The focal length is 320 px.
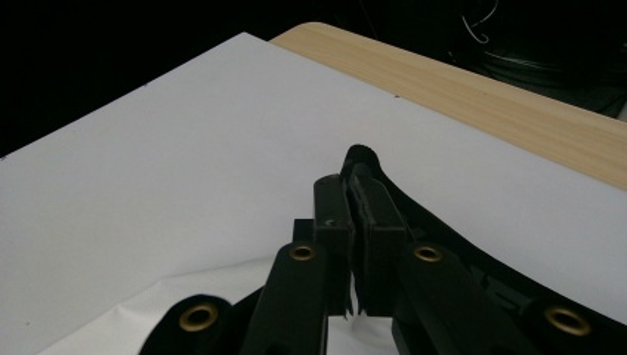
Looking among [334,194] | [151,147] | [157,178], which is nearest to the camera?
[334,194]

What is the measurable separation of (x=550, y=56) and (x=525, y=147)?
4.413 ft

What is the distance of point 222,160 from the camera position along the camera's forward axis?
229 mm

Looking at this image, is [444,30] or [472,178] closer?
[472,178]

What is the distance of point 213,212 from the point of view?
200mm

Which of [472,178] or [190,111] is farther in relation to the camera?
[190,111]

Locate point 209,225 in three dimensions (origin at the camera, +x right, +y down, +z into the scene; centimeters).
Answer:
(-6.3, 2.9, 19.4)

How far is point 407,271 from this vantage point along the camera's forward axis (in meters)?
0.066

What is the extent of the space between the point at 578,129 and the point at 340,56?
222mm

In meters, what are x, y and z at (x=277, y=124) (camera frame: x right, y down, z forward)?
(-0.028, -0.040, 0.249)

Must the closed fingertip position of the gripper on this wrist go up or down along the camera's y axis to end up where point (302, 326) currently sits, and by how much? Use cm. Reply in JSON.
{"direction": "down", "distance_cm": 1.8}

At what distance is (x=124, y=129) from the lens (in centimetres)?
26.5

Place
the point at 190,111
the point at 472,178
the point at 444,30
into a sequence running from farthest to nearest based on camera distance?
1. the point at 444,30
2. the point at 190,111
3. the point at 472,178

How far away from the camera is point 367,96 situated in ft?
0.855

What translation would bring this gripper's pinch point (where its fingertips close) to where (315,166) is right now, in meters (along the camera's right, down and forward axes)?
(-0.007, -0.014, 0.104)

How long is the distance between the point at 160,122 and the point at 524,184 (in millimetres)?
269

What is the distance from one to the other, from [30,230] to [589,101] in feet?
5.176

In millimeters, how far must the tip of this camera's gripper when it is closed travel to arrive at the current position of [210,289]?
98

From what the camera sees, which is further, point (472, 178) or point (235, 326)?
point (472, 178)

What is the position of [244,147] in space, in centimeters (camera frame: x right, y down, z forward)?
(-5.0, -2.2, 23.6)

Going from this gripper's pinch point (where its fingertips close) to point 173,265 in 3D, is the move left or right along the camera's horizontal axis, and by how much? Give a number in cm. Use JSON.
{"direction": "left", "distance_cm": 8.6}

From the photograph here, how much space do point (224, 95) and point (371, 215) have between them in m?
0.237

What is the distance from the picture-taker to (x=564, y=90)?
1226mm

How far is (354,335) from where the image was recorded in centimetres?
13.4

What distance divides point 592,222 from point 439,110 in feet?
0.453

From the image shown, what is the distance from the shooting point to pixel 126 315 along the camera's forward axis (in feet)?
0.531

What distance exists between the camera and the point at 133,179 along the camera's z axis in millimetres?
226
